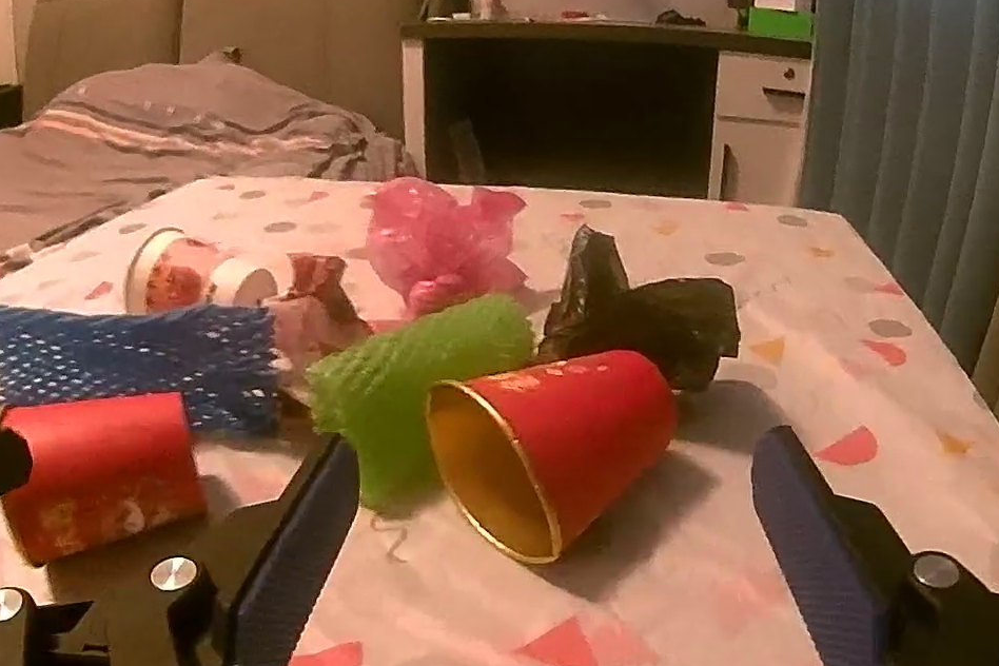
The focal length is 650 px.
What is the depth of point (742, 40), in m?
1.329
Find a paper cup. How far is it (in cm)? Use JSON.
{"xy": [534, 448], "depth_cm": 22.1}
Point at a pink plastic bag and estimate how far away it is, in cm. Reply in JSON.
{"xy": [435, 249], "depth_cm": 40.0}
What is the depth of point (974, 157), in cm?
56.8
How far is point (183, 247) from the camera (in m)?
0.355
